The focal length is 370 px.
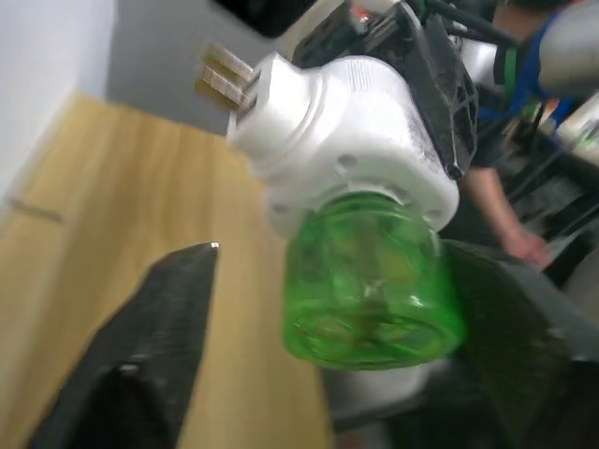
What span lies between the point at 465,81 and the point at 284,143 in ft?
0.23

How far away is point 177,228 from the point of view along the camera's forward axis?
399mm

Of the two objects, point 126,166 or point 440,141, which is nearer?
point 440,141

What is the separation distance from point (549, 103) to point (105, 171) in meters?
0.44

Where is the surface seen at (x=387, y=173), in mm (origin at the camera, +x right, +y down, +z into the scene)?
(23, -13, 97)

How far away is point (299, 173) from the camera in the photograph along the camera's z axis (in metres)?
0.10

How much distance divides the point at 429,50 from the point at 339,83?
0.04m

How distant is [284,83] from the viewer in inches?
3.70

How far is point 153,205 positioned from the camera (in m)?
0.41

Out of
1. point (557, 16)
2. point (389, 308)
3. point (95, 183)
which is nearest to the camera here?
point (389, 308)

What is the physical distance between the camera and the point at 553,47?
26.5 cm

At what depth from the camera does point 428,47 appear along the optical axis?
4.87 inches

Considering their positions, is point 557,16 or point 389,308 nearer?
point 389,308

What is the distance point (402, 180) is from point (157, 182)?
0.39 metres

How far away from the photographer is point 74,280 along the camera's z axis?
1.014 ft

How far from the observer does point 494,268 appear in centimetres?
7.6

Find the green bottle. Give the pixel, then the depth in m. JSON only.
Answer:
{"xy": [372, 285], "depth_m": 0.081}

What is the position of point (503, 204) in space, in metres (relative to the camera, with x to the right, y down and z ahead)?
(0.529, -0.050, 0.948)
